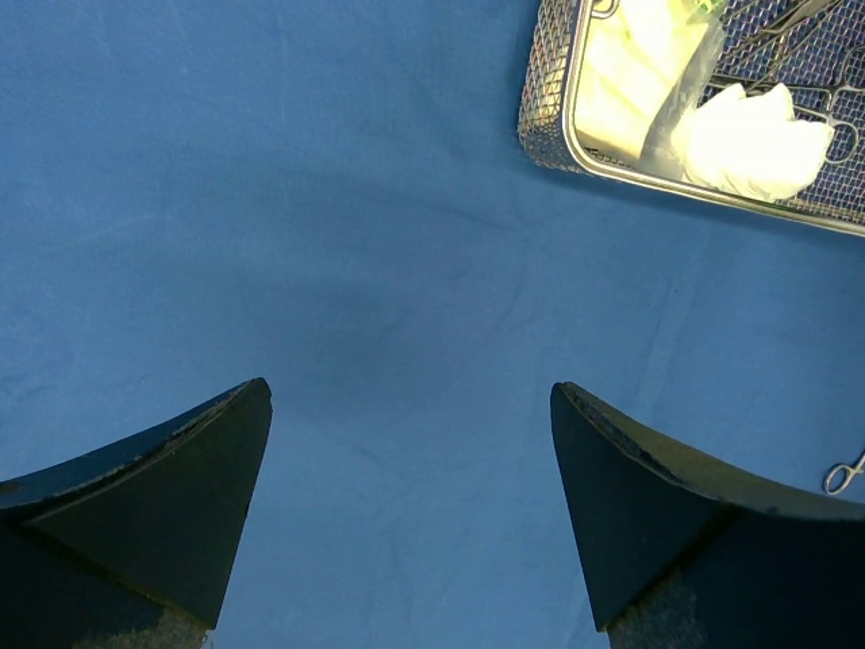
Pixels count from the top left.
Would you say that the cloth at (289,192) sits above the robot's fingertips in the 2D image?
Yes.

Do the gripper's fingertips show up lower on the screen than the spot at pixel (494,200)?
Yes.

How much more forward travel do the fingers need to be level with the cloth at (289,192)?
15.2 cm.

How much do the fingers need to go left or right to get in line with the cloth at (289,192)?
7.1 cm to the left.

